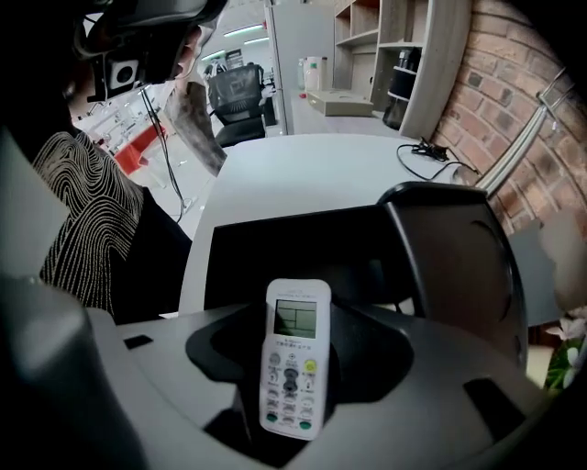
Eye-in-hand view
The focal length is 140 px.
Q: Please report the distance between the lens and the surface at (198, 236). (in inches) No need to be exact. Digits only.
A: 7
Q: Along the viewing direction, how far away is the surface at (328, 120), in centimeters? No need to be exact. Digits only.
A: 36
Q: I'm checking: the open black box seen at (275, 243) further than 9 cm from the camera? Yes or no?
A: yes
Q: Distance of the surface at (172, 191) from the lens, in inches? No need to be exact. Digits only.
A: 56
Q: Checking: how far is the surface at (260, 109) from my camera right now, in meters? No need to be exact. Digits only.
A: 1.04
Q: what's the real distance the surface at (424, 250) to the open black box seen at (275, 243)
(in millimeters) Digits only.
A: 107
